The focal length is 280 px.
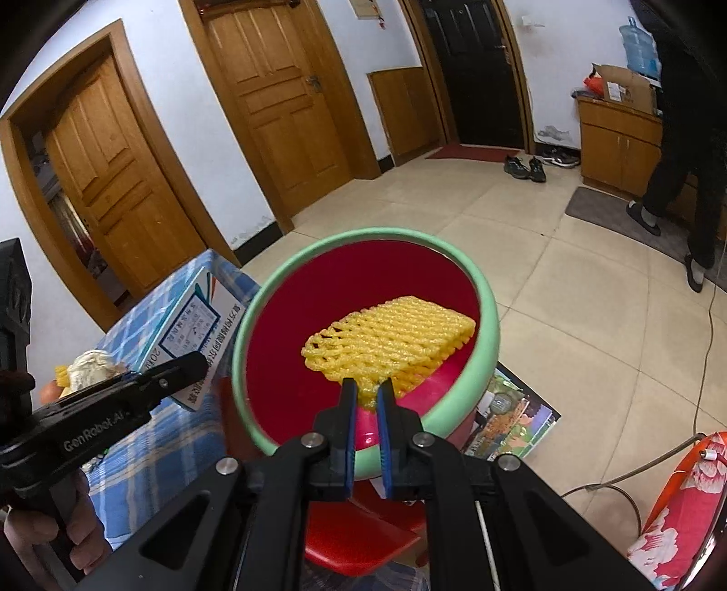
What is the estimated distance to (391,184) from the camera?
1859mm

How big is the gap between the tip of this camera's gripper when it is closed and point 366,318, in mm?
47

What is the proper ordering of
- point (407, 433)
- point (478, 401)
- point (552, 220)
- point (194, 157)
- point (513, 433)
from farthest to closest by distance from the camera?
point (194, 157)
point (552, 220)
point (513, 433)
point (478, 401)
point (407, 433)

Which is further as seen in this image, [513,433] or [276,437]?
[513,433]

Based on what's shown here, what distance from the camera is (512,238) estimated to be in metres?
1.049

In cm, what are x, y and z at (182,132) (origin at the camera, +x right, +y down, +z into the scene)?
(-100.2, -101.5, 104.2)

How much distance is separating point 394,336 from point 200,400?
0.130 meters

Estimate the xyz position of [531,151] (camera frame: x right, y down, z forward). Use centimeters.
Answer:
(139.3, -137.3, 171.6)

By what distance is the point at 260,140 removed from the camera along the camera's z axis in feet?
5.081

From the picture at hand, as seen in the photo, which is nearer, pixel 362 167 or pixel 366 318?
pixel 366 318

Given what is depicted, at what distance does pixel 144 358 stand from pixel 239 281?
0.355 metres

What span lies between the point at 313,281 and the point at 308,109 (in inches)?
81.44

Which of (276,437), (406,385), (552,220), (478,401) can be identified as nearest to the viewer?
(406,385)

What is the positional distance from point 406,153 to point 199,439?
256.3cm

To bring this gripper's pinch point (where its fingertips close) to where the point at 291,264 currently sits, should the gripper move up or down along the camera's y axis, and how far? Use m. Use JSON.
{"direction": "up", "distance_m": 0.093}

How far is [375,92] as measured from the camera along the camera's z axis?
1.679m

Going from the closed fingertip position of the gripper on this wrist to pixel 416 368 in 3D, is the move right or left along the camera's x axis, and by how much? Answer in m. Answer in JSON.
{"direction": "right", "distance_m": 0.023}

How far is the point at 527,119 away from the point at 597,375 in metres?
2.116

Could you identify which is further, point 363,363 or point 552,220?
point 552,220

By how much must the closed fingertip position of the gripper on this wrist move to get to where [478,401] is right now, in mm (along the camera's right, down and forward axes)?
(66, 14, 20)

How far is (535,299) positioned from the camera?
31.53 inches

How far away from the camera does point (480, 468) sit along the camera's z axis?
6.8 cm

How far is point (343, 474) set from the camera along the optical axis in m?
0.068

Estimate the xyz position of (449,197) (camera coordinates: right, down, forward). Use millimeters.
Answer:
(498, -697, 1480)

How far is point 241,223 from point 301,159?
72.5 centimetres

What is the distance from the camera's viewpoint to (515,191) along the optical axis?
1337 mm

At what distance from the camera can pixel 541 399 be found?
0.350m
